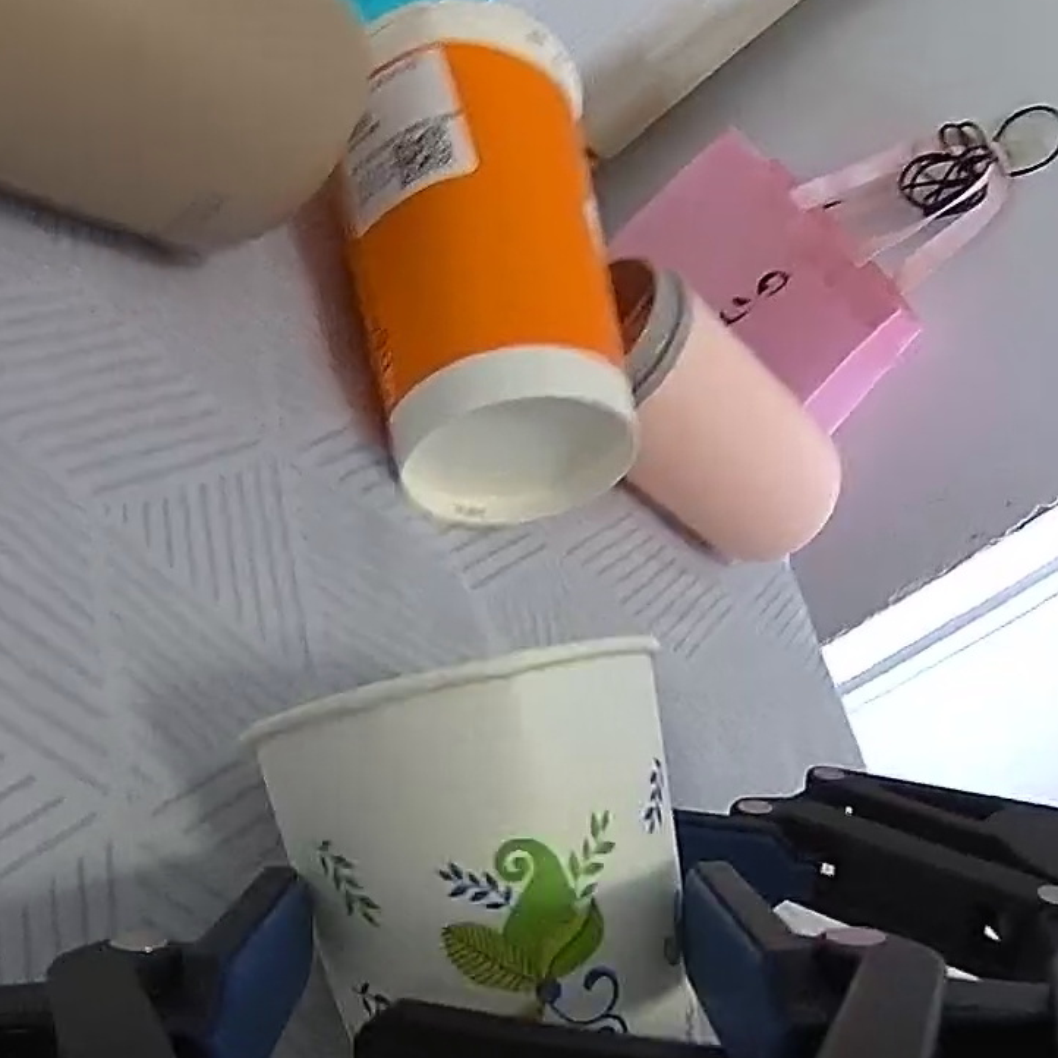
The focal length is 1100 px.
### If this image were a map with north pointing down, which of the tan cylinder seen at 72,38 or the pink cup seen at 739,462 would lie further north?
the pink cup

### A point further along the ray from the paper cup seen at 471,819 past the pink cup seen at 739,462 lies on which side of the pink cup seen at 739,462, right or left?
right

### When the wrist drifts left in the image from above the pink cup seen at 739,462, is it going away from or toward the paper cup seen at 471,819?
toward

### If a bug swapped left and right in a detector, which object would it wrongly call the left one, the orange cup seen at 471,211 or the tan cylinder seen at 72,38?
the orange cup

### To touch the tan cylinder seen at 72,38, would the camera have to travel farther than the pink cup seen at 739,462 is from it?
no

### If the image were mirrored left-to-right, which side would the orange cup seen at 471,211 be on relative to the tan cylinder seen at 72,38, right or left?
left

